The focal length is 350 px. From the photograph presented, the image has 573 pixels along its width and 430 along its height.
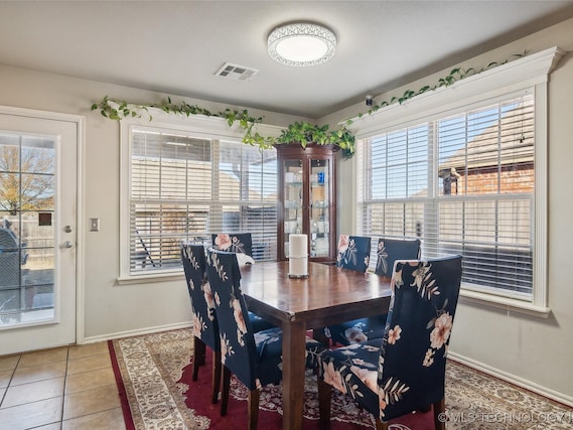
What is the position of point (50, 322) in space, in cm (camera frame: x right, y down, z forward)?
(-209, 96, 316)

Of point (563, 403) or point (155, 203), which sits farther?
point (155, 203)

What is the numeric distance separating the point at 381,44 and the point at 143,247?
287cm

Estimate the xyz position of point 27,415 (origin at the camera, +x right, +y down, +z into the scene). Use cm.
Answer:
(-153, 119, 211)

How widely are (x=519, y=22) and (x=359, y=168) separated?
196cm

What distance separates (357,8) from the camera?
2.08 metres

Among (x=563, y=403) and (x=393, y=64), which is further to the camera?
(x=393, y=64)

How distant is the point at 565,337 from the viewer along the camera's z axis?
214 cm

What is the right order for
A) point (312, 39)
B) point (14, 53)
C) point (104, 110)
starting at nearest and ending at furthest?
point (312, 39)
point (14, 53)
point (104, 110)

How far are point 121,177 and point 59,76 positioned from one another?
1.01m

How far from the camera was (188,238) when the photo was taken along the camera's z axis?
12.4 ft

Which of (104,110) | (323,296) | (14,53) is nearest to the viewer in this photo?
(323,296)

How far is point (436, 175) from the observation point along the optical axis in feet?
9.90

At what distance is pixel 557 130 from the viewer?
7.18ft

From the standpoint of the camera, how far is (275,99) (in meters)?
3.80

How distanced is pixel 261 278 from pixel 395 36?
194cm

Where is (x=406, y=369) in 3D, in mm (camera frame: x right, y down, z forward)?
(514, 659, 1459)

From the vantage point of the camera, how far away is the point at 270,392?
231cm

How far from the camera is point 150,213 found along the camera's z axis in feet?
11.8

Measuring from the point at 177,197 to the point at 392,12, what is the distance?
264 cm

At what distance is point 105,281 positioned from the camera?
133 inches

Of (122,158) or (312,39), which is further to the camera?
(122,158)

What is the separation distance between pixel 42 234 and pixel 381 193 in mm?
3214
